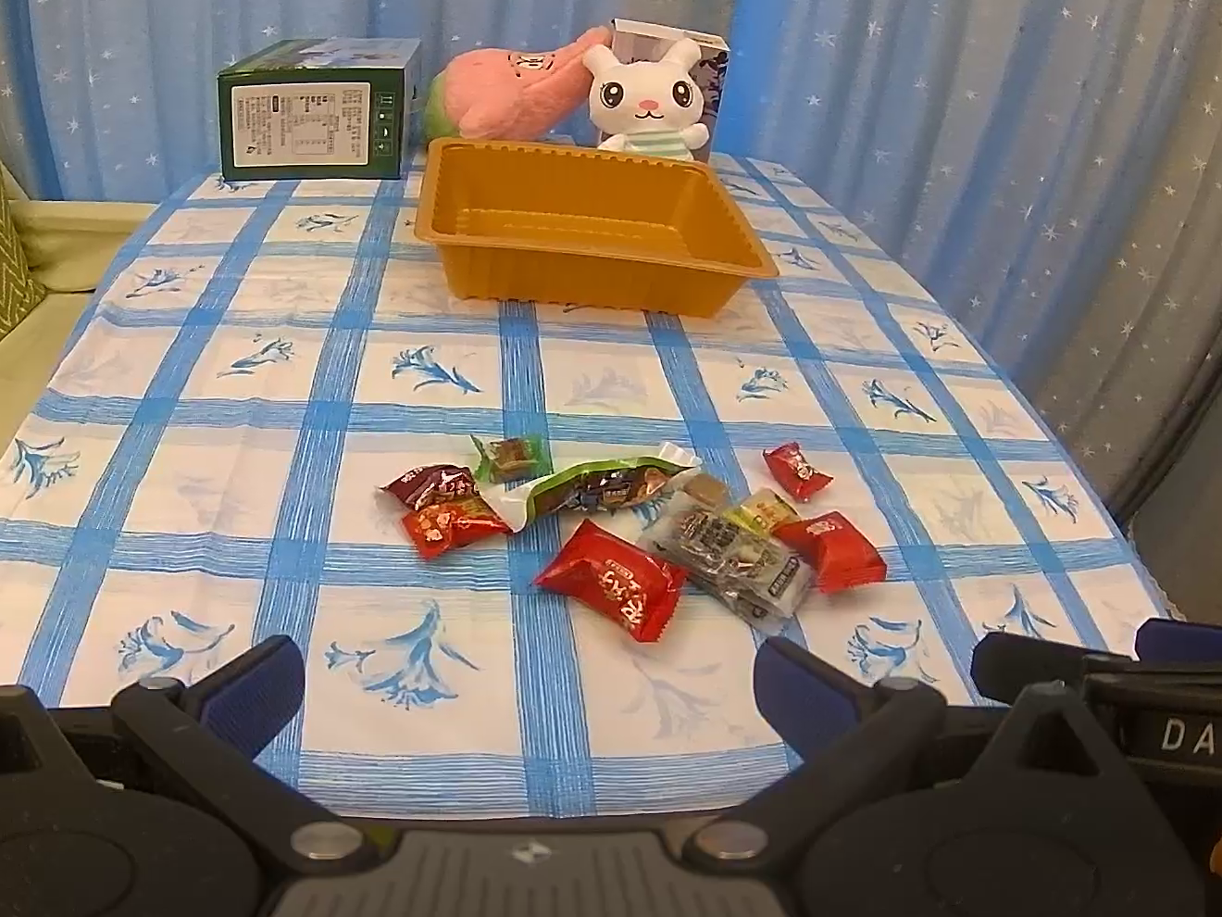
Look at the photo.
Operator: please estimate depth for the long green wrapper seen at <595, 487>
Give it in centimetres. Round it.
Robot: 36 cm.
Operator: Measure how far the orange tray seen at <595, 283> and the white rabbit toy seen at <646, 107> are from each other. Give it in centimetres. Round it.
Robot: 29 cm.
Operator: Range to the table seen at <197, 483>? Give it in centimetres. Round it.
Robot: 36 cm.
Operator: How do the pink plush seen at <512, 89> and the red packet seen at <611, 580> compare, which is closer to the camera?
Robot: The red packet.
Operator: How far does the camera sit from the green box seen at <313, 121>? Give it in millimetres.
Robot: 638 mm.
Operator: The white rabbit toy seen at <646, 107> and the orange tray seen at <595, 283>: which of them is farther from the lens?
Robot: The white rabbit toy.
